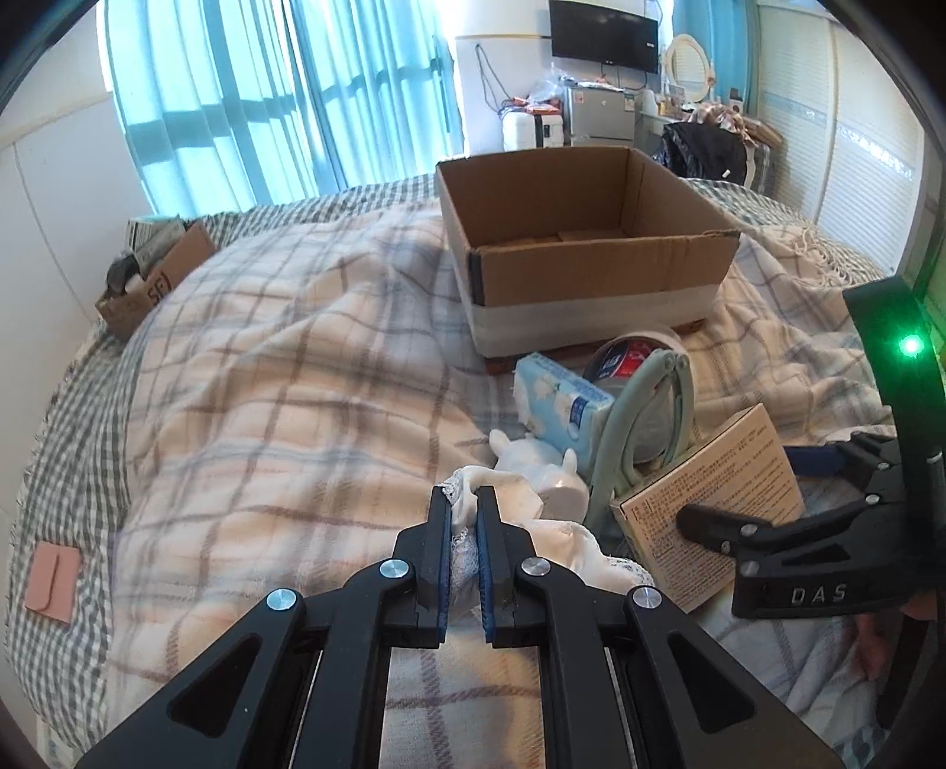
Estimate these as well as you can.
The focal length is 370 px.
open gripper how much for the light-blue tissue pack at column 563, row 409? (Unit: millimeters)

44 mm

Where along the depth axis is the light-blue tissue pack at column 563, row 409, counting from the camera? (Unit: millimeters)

198 mm

